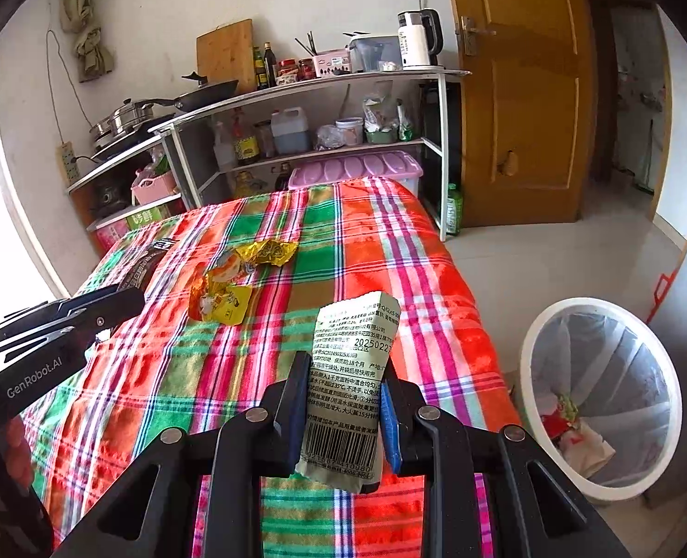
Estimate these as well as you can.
farther from lens, the pale packet at x=350, y=372 or the spot at pixel x=279, y=281 ... The spot at pixel x=279, y=281
less depth (the spot at pixel x=386, y=96 vs the spot at pixel x=205, y=247) ... The spot at pixel x=205, y=247
depth to the spot at pixel x=472, y=286 ... 96.3 cm
camera-nearest of the spot at pixel x=291, y=160 and the spot at pixel x=164, y=138 ... The spot at pixel x=164, y=138
the spot at pixel x=492, y=122 depth from viewpoint ... 93.3 cm
point-to-point distance the pale packet at x=350, y=372–the spot at pixel x=205, y=247 ... 34.0 cm
Distance (the spot at pixel x=472, y=286, the spot at pixel x=492, y=122) ... 69.1 cm
